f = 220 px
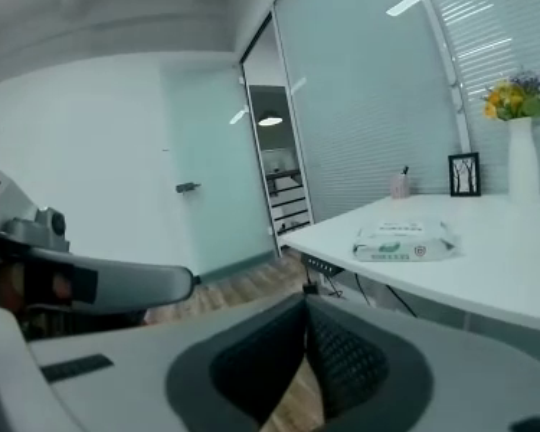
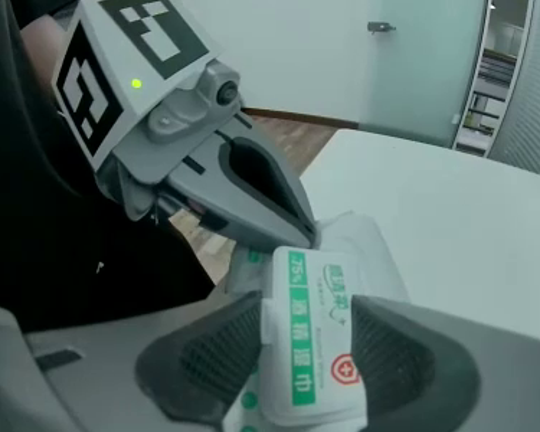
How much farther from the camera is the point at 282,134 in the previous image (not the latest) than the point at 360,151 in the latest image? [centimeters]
216.9 cm

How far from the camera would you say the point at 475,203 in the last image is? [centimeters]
Roughly 20.2 cm

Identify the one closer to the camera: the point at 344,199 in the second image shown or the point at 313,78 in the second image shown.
The point at 344,199 in the second image shown

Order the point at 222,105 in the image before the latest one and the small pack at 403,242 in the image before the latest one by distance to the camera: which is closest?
The small pack at 403,242 in the image before the latest one

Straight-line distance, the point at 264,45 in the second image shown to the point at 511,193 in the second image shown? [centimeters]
Roughly 246.9 cm

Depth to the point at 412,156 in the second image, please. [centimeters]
Roughly 29.4 cm

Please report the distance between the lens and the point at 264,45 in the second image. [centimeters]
Roughly 187.8 cm

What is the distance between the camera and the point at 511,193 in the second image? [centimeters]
Roughly 19.7 cm

